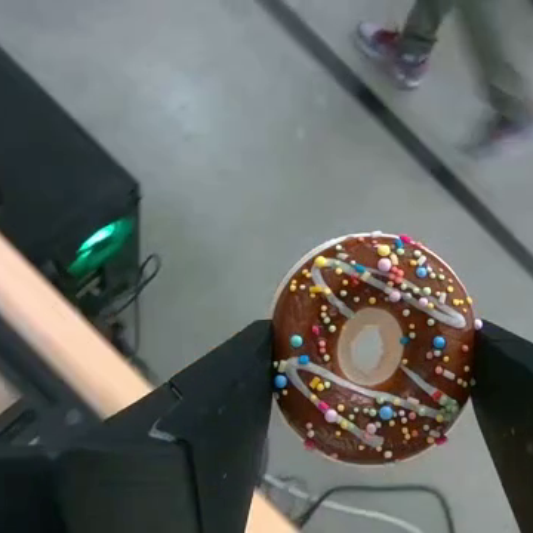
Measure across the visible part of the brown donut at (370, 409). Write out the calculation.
Real size ≈ 4.7 cm
Edges: (376, 233), (376, 464)
Size in pixels = 464 − 233 = 231 px
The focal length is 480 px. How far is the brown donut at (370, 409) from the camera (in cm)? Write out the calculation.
Depth = focal length × real size ÷ size in pixels = 480 × 4.7 ÷ 231 = 9.8 cm
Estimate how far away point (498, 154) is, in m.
1.647
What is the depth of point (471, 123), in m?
1.654
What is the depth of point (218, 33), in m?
1.424
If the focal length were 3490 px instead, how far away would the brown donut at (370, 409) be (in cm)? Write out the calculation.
Depth = focal length × real size ÷ size in pixels = 3490 × 4.7 ÷ 231 = 71.0 cm
